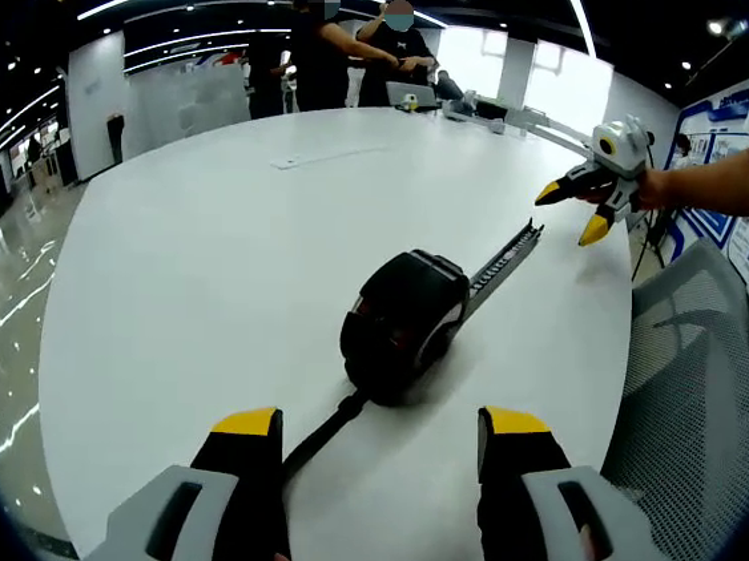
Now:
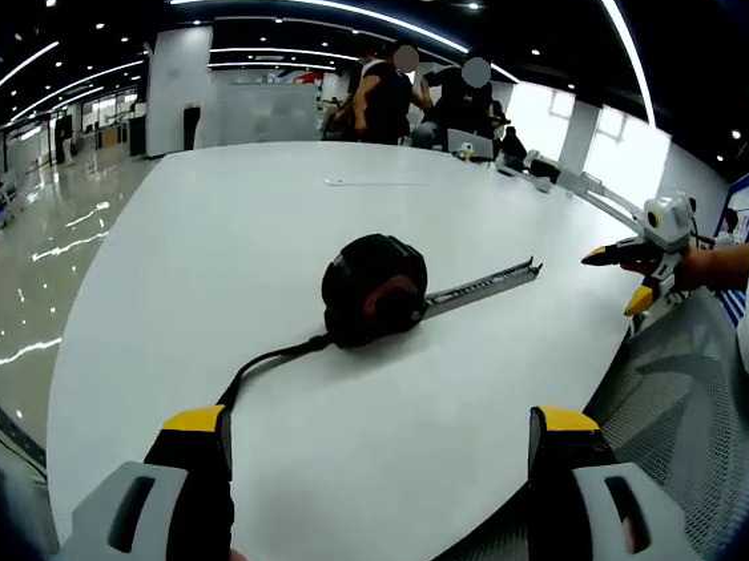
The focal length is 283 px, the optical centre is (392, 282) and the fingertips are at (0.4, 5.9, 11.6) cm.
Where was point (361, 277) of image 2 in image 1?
[399, 325]
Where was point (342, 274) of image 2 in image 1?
[371, 323]
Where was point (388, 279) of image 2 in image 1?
[439, 322]
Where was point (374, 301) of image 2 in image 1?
[422, 350]
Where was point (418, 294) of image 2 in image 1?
[460, 316]
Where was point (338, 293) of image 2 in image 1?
[369, 352]
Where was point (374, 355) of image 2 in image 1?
[421, 401]
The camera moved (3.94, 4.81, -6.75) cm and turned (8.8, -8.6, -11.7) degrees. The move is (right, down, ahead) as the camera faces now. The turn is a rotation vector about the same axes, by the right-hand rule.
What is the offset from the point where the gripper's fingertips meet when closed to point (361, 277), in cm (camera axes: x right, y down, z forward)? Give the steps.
Match in image 1: (399, 325)
Lens distortion: small
With the camera's turn undone = (399, 325) rotated by (-8.8, 8.6, 11.7) degrees = (429, 377)
Parallax in y = 377 - 277 = 100 px
Pixels from centre = 377 - 282 = 95 px
Depth = (focal length * move down - pixels from centre * move ahead) / parallax = (283 * 4.81 - 95 * (-6.75)) / 100 = (1361.23 - (-641.25)) / 100 = 2002.48 / 100 = 20.0 cm
Right of the camera = (x - centre x) * depth / focal length = (361 - 392) * 20.0 / 283 = -2.2 cm
Down from the camera = (y - centre y) * depth / focal length = (277 - 282) * 20.0 / 283 = -0.4 cm
From the fingertips = (right, down, depth) - fingertips = (-2.2, -0.4, 20.0) - (0.4, 5.9, 11.6) = (-2.6, -6.3, 8.4) cm
Between the fingers? no
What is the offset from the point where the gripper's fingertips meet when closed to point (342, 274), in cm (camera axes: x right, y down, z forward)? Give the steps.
Match in image 1: (371, 323)
Lens distortion: small
With the camera's turn undone = (371, 323) rotated by (-8.8, 8.6, 11.7) degrees = (401, 367)
Parallax in y = 367 - 274 = 93 px
Pixels from centre = 367 - 282 = 85 px
Depth = (focal length * move down - pixels from centre * move ahead) / parallax = (283 * 4.81 - 85 * (-6.75)) / 93 = (1361.23 - (-573.75)) / 93 = 1934.98 / 93 = 20.8 cm
Right of the camera = (x - centre x) * depth / focal length = (342 - 392) * 20.8 / 283 = -3.7 cm
Down from the camera = (y - centre y) * depth / focal length = (274 - 282) * 20.8 / 283 = -0.6 cm
From the fingertips = (right, down, depth) - fingertips = (-3.7, -0.6, 20.8) - (0.4, 5.9, 11.6) = (-4.1, -6.5, 9.2) cm
Between the fingers? no
